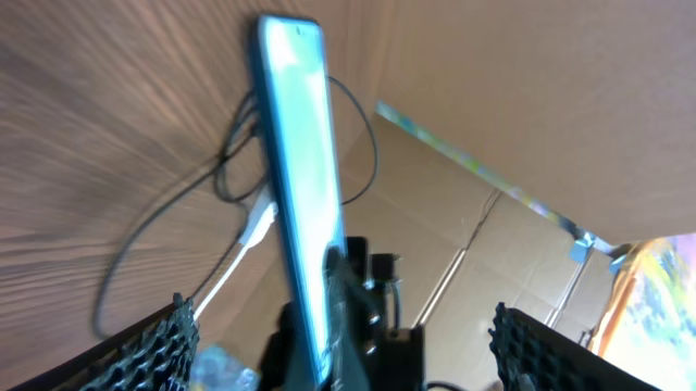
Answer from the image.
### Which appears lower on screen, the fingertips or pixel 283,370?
pixel 283,370

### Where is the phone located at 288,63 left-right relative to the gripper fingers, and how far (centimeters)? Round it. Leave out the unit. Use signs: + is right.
-2

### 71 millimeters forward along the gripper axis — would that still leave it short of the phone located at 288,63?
nope

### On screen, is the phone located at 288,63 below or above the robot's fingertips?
above

